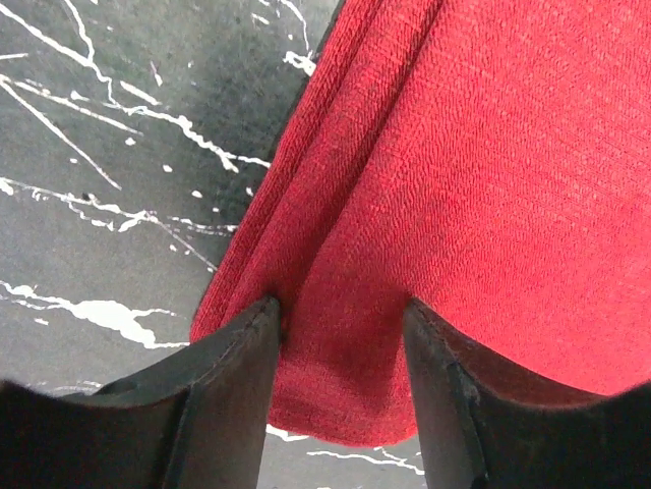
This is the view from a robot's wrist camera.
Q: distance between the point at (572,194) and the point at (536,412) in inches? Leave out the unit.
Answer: 4.5
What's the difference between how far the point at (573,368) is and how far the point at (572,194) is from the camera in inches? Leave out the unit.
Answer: 1.9
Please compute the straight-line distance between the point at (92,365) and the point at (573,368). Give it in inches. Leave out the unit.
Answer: 7.6
